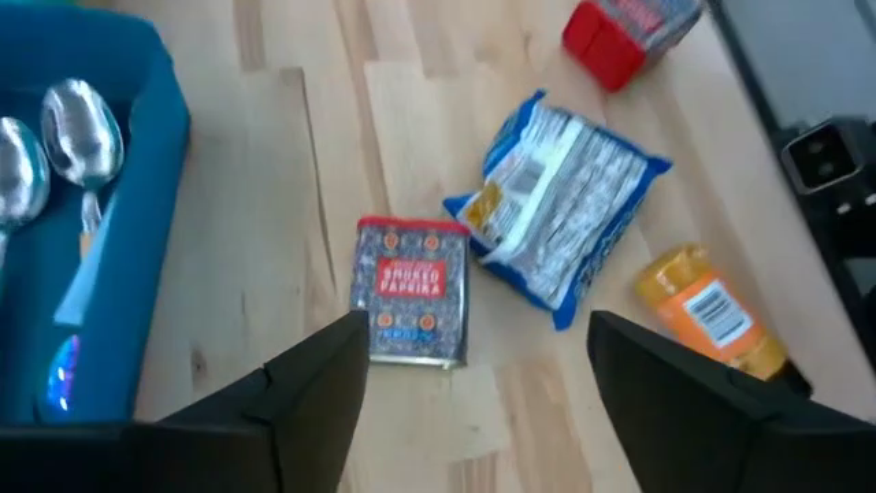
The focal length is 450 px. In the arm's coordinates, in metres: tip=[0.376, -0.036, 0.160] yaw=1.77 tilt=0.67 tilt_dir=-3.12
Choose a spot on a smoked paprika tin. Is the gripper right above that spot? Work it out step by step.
Smoked paprika tin: pixel (408, 288)
Spot straight below the gripper: (428, 362)
Gap right in the image ≈ -0.011 m
Gap up in the image ≈ 0.039 m
Image right, in the arm's axes = (cos(yaw), sin(yaw)) = (cos(1.77), sin(1.77)) = (-0.198, 0.980)
Image up, in the arm's axes = (-sin(yaw), cos(yaw)) = (-0.980, -0.198)
Move = gap right · image right + gap up · image up = -0.011 · (-0.198, 0.980) + 0.039 · (-0.980, -0.198) = (-0.036, -0.019) m
Goal = tip + move = (0.376, -0.036) + (-0.036, -0.019) = (0.340, -0.055) m
Length of the move = √((-0.036)² + (-0.019)²) = 0.041 m
Lined up (within 0.02 m)? 0.041 ≥ 0.02, so no
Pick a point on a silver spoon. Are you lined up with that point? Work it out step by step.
Silver spoon: pixel (80, 125)
Spot straight below the gripper: (428, 362)
Gap right in the image ≈ -0.208 m
Gap up in the image ≈ 0.137 m
Image right, in the arm's axes = (cos(yaw), sin(yaw)) = (cos(1.77), sin(1.77)) = (-0.198, 0.980)
Image up, in the arm's axes = (-sin(yaw), cos(yaw)) = (-0.980, -0.198)
Move = gap right · image right + gap up · image up = -0.208 · (-0.198, 0.980) + 0.137 · (-0.980, -0.198) = (-0.093, -0.231) m
Goal = tip + move = (0.376, -0.036) + (-0.093, -0.231) = (0.283, -0.267) m
Length of the move = √((-0.093)² + (-0.231)²) = 0.249 m
Lined up (within 0.02 m)? 0.249 ≥ 0.02, so no
